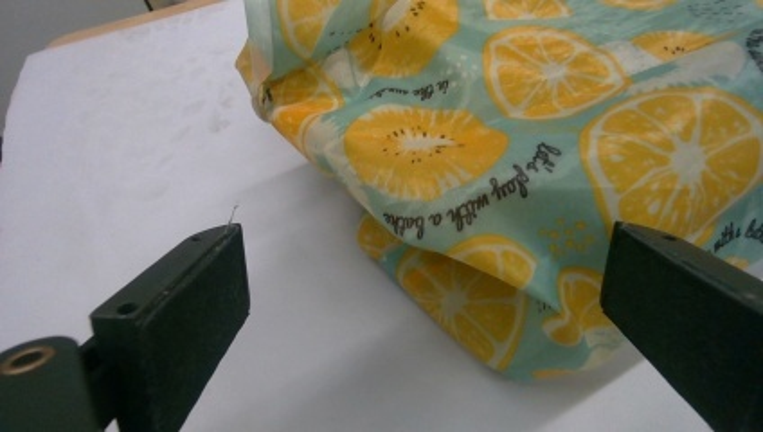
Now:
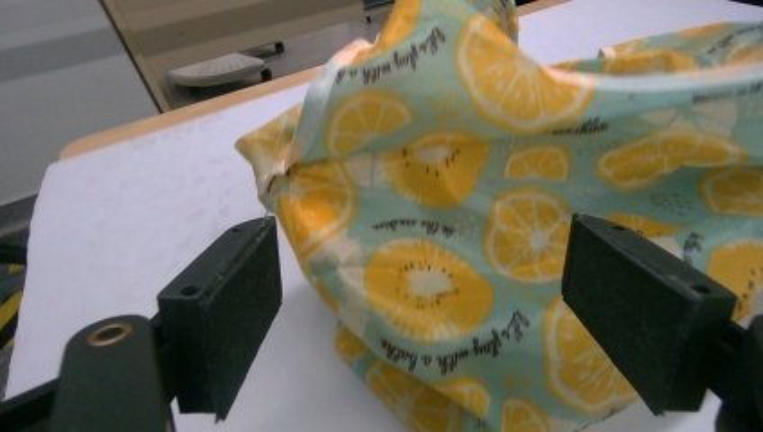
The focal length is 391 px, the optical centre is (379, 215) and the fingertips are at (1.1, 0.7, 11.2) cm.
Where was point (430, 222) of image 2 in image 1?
[424, 88]
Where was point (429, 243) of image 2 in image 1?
[423, 110]
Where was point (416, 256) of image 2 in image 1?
[408, 122]
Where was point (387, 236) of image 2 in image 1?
[371, 105]
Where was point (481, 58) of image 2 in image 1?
out of view
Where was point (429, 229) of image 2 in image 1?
[423, 95]
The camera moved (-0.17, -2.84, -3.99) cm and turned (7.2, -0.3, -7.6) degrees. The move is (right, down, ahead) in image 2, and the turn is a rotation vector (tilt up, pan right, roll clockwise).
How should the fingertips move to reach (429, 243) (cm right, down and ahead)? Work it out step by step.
Match in image 1: (423, 110)
Lens distortion: small
Without the rotation = (423, 110) rotated by (-7.2, 0.3, 7.6) degrees = (434, 168)
Shift in y = 168 - 243 = -75 px
Pixels from centre = 168 - 215 = -47 px
Depth = (focal length · move down - pixels from centre · move ahead) / shift = (391 · (-2.84) - (-47) · (-3.99)) / (-75) = (-1110.44 - 187.53) / (-75) = -1297.97 / (-75) = 17.3 cm
Right of the camera = (x - centre x) · depth / focal length = (429 - 379) · 17.3 / 391 = 2.2 cm
Down from the camera = (y - centre y) · depth / focal length = (243 - 215) · 17.3 / 391 = 1.2 cm
From the fingertips = (right, down, depth) - fingertips = (2.2, 1.2, 17.3) - (1.1, 0.7, 11.2) = (1.1, 0.5, 6.1) cm
Would closing now pinch that exact spot? no
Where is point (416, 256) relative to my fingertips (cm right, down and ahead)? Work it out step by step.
Match in image 1: (408, 122)
Lens distortion: small
Without the rotation = (408, 122) rotated by (-7.2, 0.3, 7.6) degrees = (418, 177)
Shift in y = 177 - 256 = -79 px
Pixels from centre = 177 - 215 = -38 px
Depth = (focal length · move down - pixels from centre · move ahead) / shift = (391 · (-2.84) - (-38) · (-3.99)) / (-79) = (-1110.44 - 151.62) / (-79) = -1262.06 / (-79) = 16.0 cm
Right of the camera = (x - centre x) · depth / focal length = (416 - 379) · 16.0 / 391 = 1.5 cm
Down from the camera = (y - centre y) · depth / focal length = (256 - 215) · 16.0 / 391 = 1.7 cm
From the fingertips = (right, down, depth) - fingertips = (1.5, 1.7, 16.0) - (1.1, 0.7, 11.2) = (0.4, 1.0, 4.8) cm
Would closing now pinch that exact spot? no
